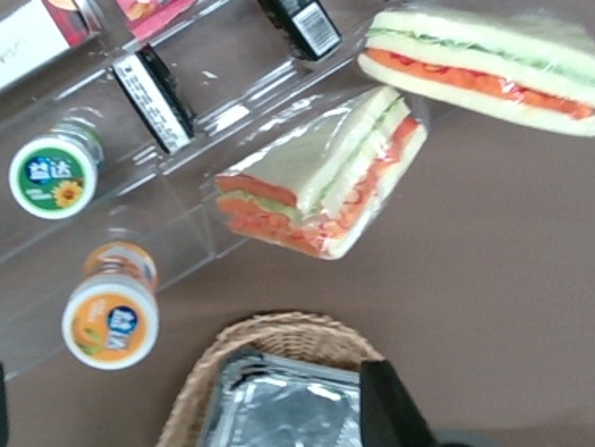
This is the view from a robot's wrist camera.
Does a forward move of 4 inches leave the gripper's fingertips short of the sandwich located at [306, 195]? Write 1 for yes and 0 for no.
1
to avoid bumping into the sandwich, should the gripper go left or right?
Left
